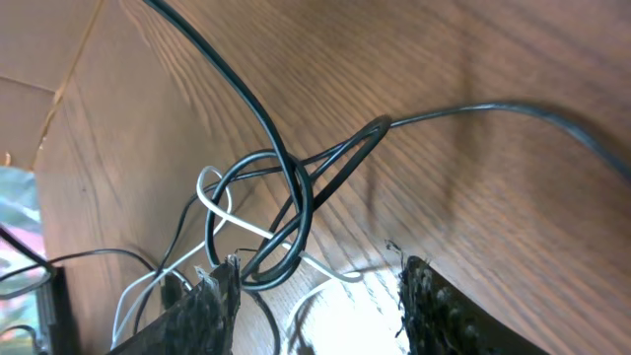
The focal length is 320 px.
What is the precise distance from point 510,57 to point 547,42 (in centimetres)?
1.8

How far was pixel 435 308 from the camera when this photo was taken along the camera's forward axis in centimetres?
7.1

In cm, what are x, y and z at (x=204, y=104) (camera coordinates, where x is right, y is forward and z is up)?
(-12.0, 35.4, 8.0)

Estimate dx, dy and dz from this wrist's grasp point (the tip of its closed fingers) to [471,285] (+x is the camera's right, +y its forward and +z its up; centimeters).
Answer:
(8.7, 7.8, -2.5)

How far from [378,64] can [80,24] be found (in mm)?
689

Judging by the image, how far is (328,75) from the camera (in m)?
0.255

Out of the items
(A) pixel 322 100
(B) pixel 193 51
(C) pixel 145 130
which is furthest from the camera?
(C) pixel 145 130

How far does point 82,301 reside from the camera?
468mm

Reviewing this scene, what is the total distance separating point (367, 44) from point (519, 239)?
16.4 cm

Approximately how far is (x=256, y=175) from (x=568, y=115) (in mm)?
220

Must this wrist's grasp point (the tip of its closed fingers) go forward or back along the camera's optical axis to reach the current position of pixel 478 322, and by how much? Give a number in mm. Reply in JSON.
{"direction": "back", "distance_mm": 36}

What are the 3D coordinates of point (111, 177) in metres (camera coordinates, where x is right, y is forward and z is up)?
(-0.297, 0.471, -0.002)

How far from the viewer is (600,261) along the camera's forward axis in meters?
0.144

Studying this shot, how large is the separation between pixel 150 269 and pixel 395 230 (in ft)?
0.976

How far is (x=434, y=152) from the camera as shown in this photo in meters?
0.196

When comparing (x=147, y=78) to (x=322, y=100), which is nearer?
(x=322, y=100)

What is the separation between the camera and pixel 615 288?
0.459 ft

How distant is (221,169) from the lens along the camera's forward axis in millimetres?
318

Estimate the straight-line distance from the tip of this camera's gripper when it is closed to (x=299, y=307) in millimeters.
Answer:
156

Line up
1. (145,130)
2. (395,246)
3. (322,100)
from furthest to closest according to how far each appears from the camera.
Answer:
(145,130), (322,100), (395,246)

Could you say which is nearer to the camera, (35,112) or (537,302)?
(537,302)

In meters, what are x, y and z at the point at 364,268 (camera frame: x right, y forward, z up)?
(0.034, 0.211, -0.061)

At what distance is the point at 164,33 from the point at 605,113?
48.4cm

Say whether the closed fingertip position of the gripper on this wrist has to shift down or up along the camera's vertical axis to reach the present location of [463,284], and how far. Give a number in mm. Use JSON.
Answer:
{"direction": "down", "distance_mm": 25}

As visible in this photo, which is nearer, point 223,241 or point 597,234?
point 597,234

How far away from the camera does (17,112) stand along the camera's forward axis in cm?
66.8

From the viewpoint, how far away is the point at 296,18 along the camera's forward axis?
0.949 ft
